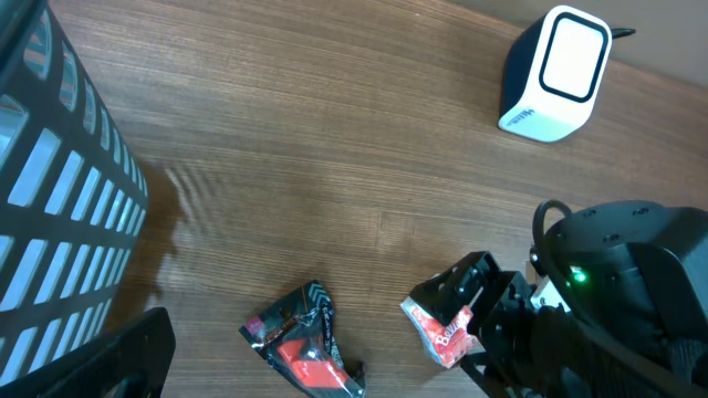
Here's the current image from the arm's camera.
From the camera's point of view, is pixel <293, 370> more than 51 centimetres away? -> no
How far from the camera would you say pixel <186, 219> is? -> roughly 32.3 centimetres
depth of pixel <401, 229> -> roughly 37.6 centimetres
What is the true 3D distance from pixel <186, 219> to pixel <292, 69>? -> roughly 18.7 centimetres
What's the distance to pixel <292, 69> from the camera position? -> roughly 37.8 centimetres
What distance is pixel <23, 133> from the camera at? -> roughly 10.3 centimetres
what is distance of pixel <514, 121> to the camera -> roughly 41.4 centimetres
